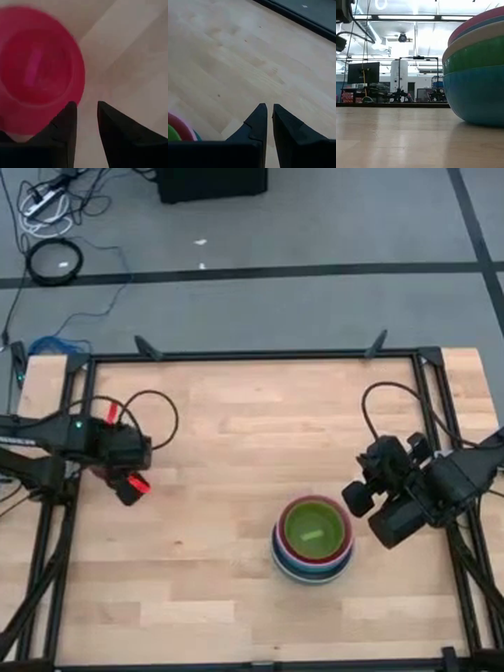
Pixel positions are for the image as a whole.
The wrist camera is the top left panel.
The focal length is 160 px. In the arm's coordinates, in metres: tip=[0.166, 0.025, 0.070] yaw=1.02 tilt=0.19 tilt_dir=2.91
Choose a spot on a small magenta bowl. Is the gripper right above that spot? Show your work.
Small magenta bowl: pixel (20, 68)
Going straight down, the gripper lands at: (87, 83)
Gap right in the image ~ -0.079 m
Gap up in the image ~ 0.018 m
Image right, in the arm's axes = (cos(yaw), sin(yaw)) = (cos(1.02), sin(1.02)) = (0.523, 0.852)
Image up, in the arm's axes = (-sin(yaw), cos(yaw)) = (-0.852, 0.523)
Move = gap right * image right + gap up * image up = -0.079 * (0.523, 0.852) + 0.018 * (-0.852, 0.523) = (-0.057, -0.058) m
New position = tip + move = (0.166, 0.025) + (-0.057, -0.058) = (0.109, -0.033) m
Distance to move = sqrt((-0.057)**2 + (-0.058)**2) = 0.081 m
Lined up (within 0.02 m)? 0.081 >= 0.02, so no
